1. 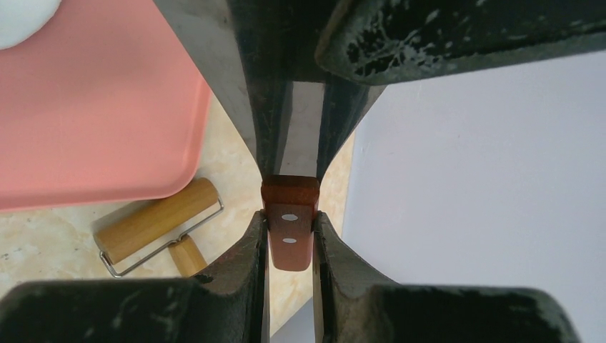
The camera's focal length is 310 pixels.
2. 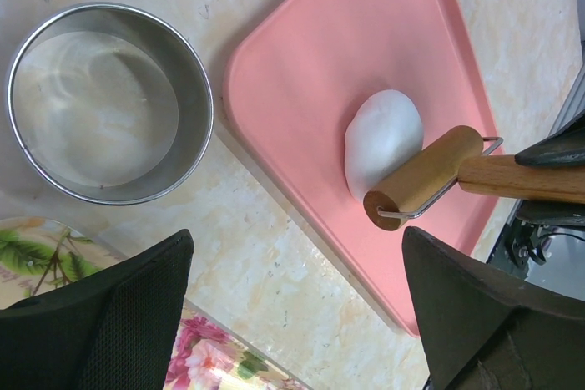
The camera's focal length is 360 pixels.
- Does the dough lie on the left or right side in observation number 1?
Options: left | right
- left
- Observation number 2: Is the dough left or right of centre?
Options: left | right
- right
